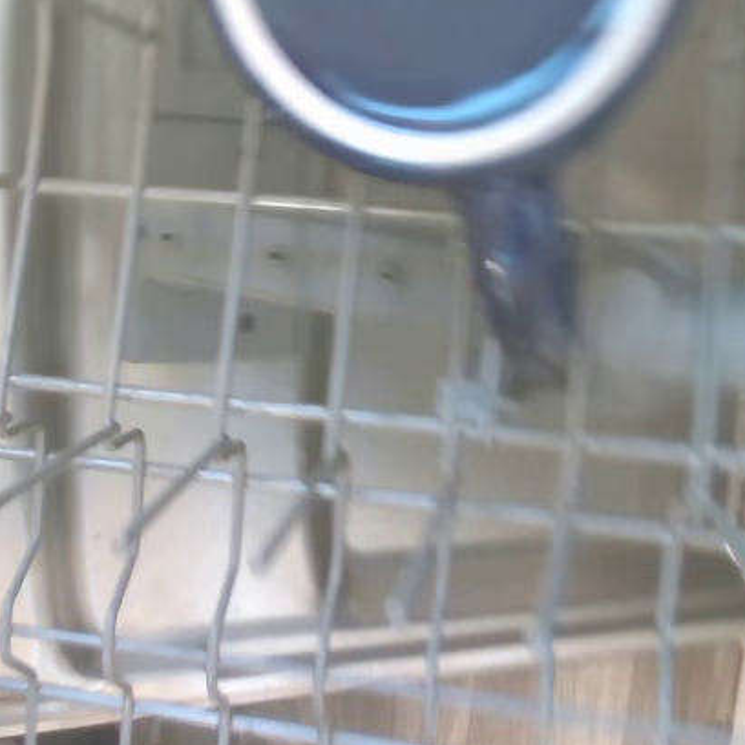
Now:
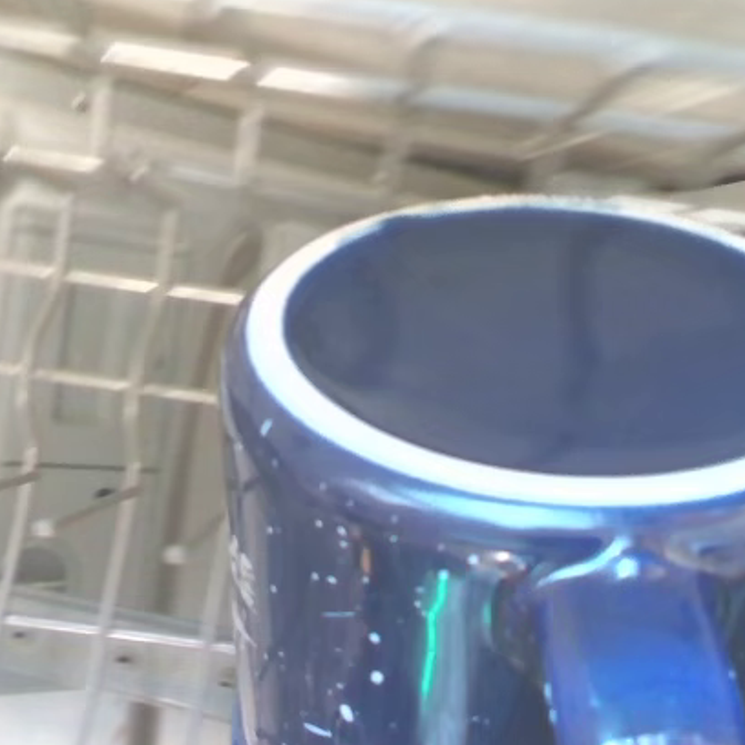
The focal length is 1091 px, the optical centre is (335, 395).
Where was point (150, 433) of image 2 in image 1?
hidden
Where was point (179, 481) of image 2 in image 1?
hidden
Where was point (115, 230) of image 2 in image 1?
out of view
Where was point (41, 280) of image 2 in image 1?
out of view
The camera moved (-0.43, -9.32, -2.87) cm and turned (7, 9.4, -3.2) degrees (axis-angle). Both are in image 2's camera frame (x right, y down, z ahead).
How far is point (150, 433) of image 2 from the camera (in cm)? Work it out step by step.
Match in image 1: hidden, so can't triangulate
Estimated depth ≈ 48.9 cm
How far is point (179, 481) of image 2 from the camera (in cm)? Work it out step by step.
Match in image 1: hidden, so can't triangulate
Estimated depth ≈ 49.9 cm
